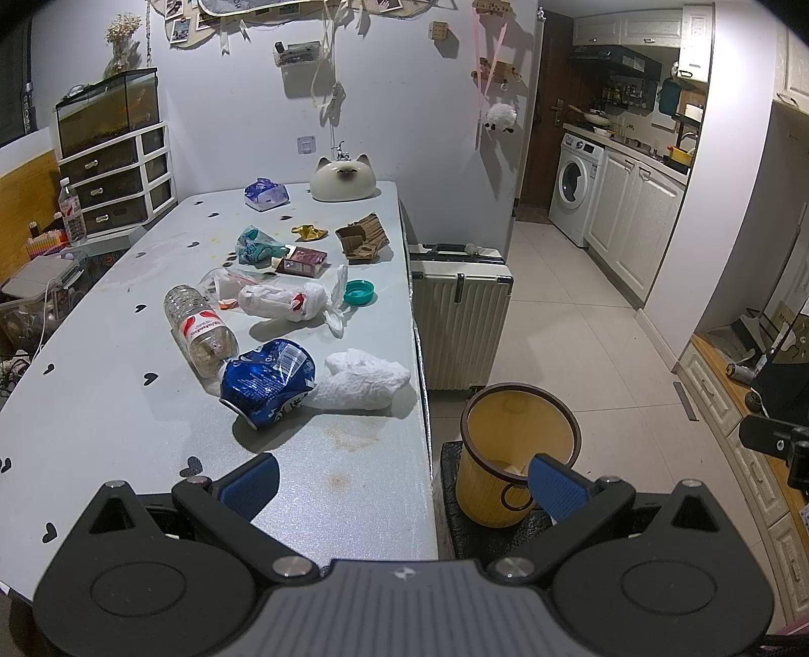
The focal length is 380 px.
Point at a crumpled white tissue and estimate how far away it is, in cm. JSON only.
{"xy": [367, 379], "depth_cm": 40.3}
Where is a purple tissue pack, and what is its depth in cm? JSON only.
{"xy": [266, 195], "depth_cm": 85.8}
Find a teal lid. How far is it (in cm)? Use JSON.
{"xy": [360, 292], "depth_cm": 58.0}
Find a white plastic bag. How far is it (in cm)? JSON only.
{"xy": [288, 301], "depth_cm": 50.2}
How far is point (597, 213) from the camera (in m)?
2.27
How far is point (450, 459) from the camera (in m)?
0.95
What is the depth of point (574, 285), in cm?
215.3
